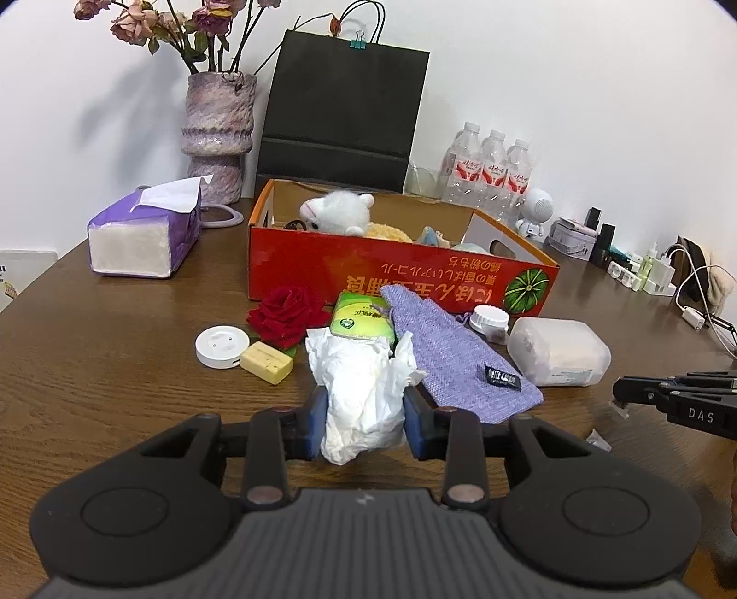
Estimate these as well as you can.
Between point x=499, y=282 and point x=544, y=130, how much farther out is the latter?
That's about 312 mm.
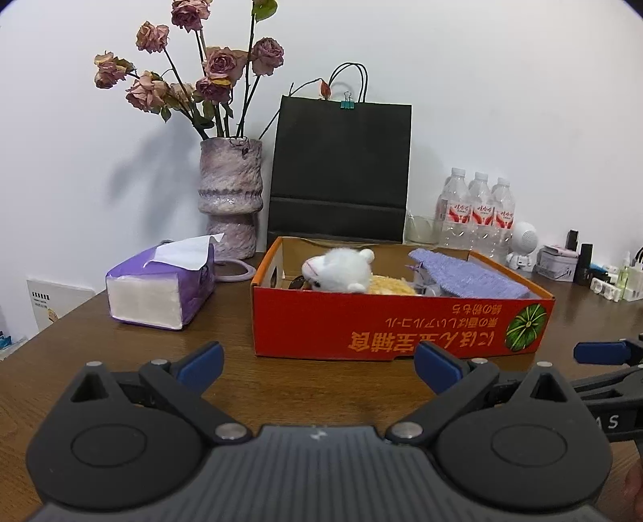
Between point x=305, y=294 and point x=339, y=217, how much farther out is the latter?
That's about 305 mm.
